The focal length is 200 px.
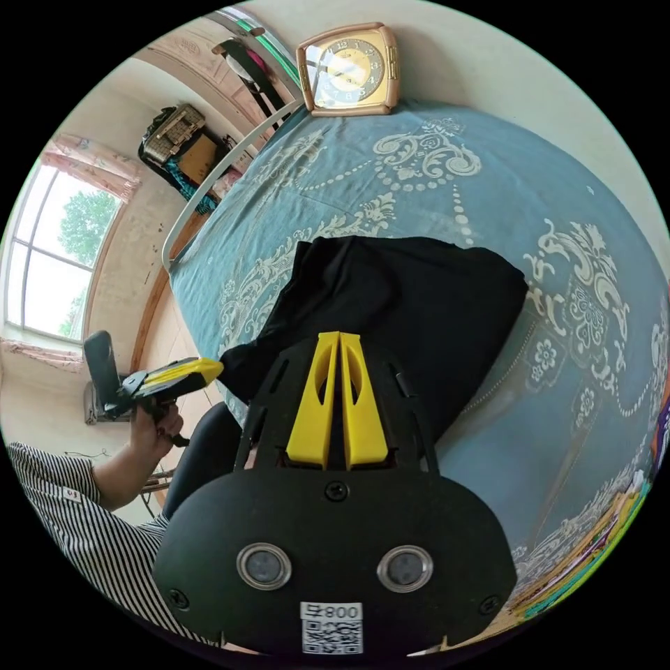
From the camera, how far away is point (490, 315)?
0.683 feet

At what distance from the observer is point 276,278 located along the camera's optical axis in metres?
0.399

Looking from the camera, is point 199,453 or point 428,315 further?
point 199,453

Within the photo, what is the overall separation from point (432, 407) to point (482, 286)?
0.577 ft

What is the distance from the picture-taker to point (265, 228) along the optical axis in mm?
449

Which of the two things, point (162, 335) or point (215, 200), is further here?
point (162, 335)

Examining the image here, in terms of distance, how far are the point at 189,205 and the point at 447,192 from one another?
88.1cm

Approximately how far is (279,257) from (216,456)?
1.528ft

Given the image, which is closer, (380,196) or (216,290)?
(380,196)

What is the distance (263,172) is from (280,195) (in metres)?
0.230

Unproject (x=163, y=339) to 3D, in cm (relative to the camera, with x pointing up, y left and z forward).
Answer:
(1.6, 240.1, 207.5)

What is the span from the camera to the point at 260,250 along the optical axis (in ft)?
1.439

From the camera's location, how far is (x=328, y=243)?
0.316 m

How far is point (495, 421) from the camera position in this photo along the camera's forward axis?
20.4 centimetres

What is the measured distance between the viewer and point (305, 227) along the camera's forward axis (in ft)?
1.293

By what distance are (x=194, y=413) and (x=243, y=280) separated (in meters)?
1.639

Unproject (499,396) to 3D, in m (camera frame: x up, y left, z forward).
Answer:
(-0.077, -0.224, 0.209)

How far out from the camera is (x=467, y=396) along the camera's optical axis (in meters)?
0.218

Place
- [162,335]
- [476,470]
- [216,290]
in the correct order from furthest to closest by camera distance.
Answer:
[162,335]
[216,290]
[476,470]

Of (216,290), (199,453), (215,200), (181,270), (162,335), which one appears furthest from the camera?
(162,335)

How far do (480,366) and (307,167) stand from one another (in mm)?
650

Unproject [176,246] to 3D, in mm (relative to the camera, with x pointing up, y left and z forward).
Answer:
(1381, 2357, 2084)

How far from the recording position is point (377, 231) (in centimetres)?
32.4
